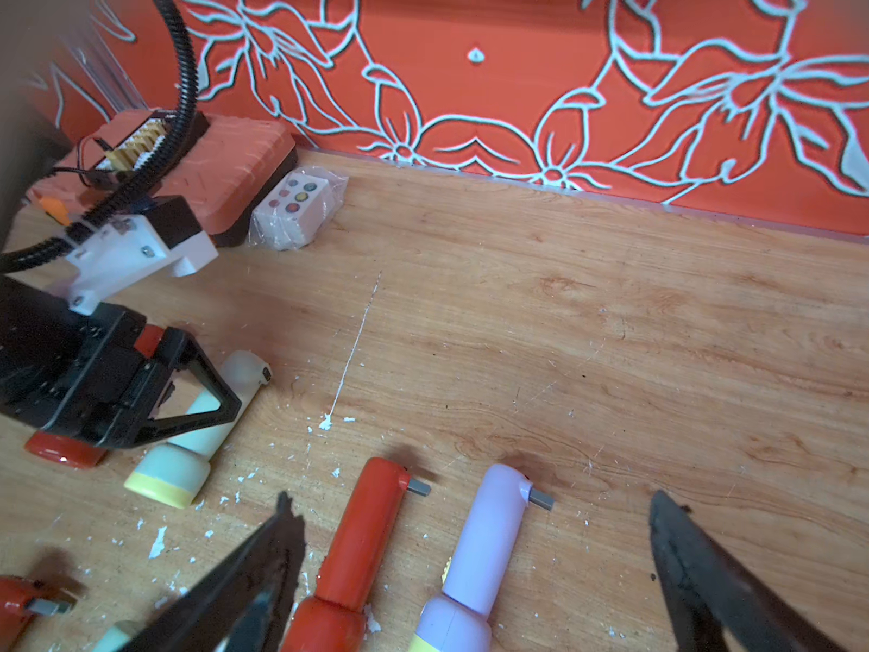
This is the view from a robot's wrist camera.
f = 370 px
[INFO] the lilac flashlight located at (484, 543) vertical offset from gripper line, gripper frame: Down: 5.9 inches
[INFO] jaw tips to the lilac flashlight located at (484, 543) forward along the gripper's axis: 3.8 inches
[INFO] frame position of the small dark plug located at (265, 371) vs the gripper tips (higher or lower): Higher
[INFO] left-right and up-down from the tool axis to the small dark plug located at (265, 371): Left: 8.0 inches, then down: 4.4 inches
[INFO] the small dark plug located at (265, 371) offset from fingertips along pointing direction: 8.9 inches
